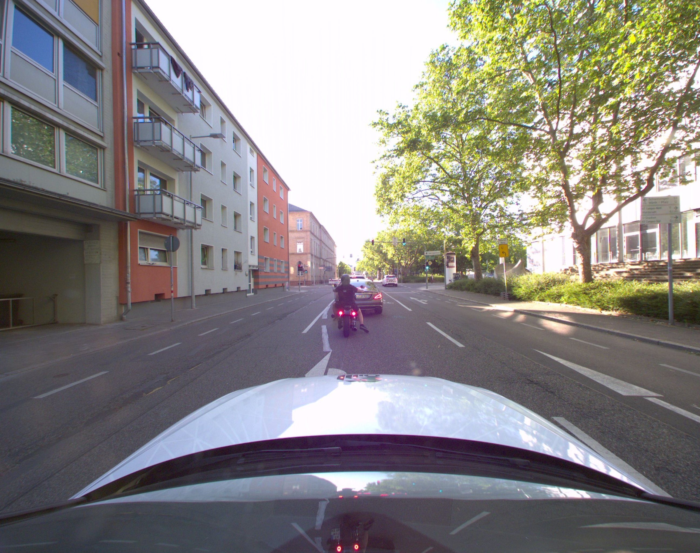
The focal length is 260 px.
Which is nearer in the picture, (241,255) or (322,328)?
(322,328)

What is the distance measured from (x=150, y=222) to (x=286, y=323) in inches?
290

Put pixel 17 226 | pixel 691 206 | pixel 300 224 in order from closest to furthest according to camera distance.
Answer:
pixel 17 226 → pixel 691 206 → pixel 300 224

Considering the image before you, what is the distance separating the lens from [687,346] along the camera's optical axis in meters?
5.40

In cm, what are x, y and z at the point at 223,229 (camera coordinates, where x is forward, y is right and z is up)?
(1664, -834, 286)

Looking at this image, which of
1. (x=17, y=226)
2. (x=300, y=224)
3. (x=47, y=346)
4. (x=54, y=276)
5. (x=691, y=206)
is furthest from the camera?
(x=300, y=224)

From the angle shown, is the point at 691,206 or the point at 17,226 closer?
the point at 17,226

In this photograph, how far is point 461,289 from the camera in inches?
898

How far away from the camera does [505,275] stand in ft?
57.2

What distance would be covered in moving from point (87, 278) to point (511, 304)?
676 inches

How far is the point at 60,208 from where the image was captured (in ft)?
24.4

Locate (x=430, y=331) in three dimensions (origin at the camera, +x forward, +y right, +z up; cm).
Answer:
(708, 205, -150)

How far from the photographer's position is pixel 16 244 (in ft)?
29.8

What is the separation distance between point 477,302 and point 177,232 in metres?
16.1

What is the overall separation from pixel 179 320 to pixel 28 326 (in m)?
4.05

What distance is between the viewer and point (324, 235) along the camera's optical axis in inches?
2639

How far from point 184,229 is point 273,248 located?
45.8 ft

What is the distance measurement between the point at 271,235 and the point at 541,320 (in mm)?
22904

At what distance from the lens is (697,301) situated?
23.0 feet

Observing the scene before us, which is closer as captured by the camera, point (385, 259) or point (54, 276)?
point (54, 276)

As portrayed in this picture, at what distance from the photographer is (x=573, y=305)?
10703mm

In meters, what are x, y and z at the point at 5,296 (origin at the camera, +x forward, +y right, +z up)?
(8.51, -11.35, -0.68)

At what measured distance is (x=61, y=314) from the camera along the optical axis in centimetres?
905
